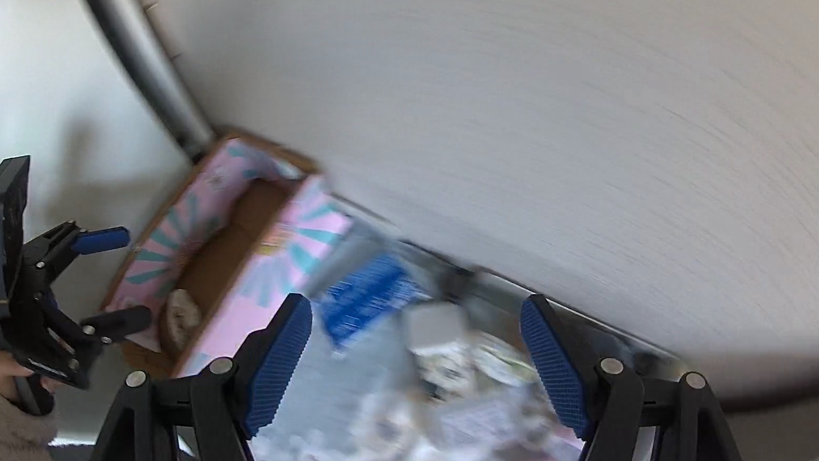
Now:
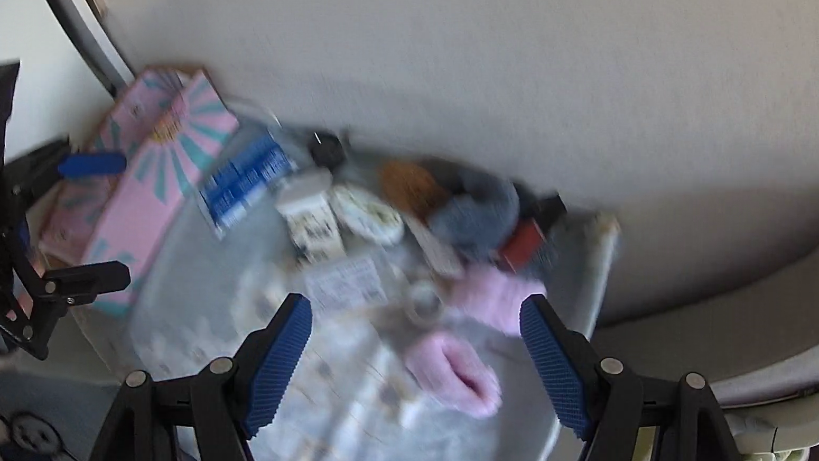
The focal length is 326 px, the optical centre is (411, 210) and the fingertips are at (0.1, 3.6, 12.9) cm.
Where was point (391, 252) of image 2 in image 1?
[516, 393]
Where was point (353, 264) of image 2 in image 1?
[486, 407]
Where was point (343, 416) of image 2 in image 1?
out of view
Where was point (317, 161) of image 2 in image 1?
[448, 295]
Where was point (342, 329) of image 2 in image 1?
[464, 453]
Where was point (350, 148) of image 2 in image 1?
[484, 287]
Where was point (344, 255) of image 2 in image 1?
[477, 396]
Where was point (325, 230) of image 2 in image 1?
[459, 372]
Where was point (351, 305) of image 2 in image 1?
[482, 440]
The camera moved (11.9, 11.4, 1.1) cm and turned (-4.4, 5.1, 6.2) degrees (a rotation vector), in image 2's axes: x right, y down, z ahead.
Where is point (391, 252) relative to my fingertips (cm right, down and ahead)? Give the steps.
Match in image 1: (516, 393)
Lens distortion: too large to triangulate
Estimated depth: about 29.8 cm
Right of the camera = (x - centre x) * depth / focal length = (391 - 411) * 29.8 / 326 = -1.8 cm
Down from the camera = (y - centre y) * depth / focal length = (252 - 210) * 29.8 / 326 = 3.8 cm
From the fingertips = (right, down, depth) - fingertips = (-1.8, 3.8, 29.8) - (0.1, 3.6, 12.9) = (-1.9, 0.2, 16.9) cm
Would the fingertips close on that exact spot? no
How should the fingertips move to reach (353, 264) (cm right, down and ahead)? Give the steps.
Match in image 1: (486, 407)
Lens distortion: too large to triangulate
Estimated depth: about 28.5 cm
Right of the camera = (x - centre x) * depth / focal length = (353 - 411) * 28.5 / 326 = -5.1 cm
Down from the camera = (y - centre y) * depth / focal length = (264 - 210) * 28.5 / 326 = 4.7 cm
From the fingertips = (right, down, depth) - fingertips = (-5.1, 4.7, 28.5) - (0.1, 3.6, 12.9) = (-5.2, 1.1, 15.6) cm
Would the fingertips close on that exact spot? no
